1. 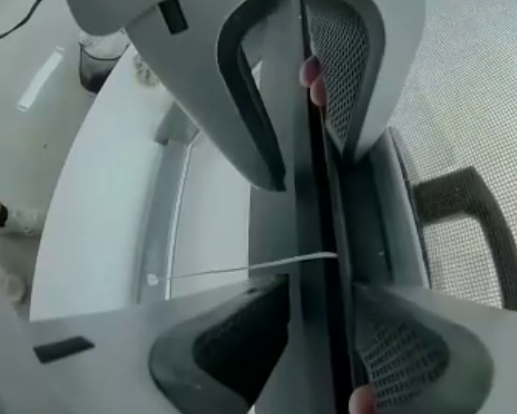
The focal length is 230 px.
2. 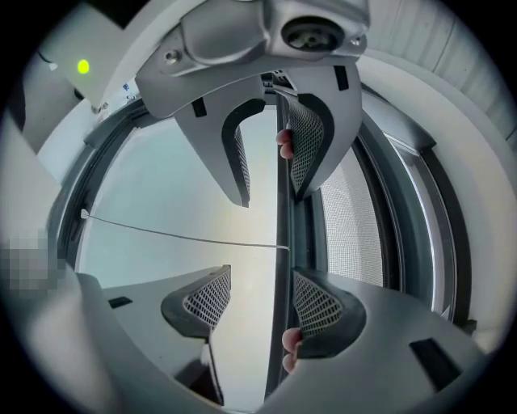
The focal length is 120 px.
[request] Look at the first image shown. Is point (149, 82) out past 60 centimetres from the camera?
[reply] yes
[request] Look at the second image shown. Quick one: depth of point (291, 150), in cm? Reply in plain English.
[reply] Somewhere near 11.5 centimetres.
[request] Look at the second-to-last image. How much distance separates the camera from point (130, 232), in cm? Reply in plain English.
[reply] Looks like 70.9 centimetres.
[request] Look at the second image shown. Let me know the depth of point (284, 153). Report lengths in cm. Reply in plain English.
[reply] It's 11.9 centimetres away.
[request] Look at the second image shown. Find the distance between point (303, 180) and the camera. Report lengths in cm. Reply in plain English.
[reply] Approximately 10.4 centimetres.
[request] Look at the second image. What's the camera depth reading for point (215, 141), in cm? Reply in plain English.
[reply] I'd estimate 6.3 centimetres.
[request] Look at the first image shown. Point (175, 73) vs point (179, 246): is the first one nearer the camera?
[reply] yes
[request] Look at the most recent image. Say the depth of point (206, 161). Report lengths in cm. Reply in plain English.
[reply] It's about 7.5 centimetres away.
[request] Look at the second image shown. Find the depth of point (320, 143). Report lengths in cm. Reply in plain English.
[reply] Its depth is about 7.5 centimetres.
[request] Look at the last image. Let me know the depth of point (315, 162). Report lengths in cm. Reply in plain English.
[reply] Point (315, 162) sits about 8.8 centimetres away.
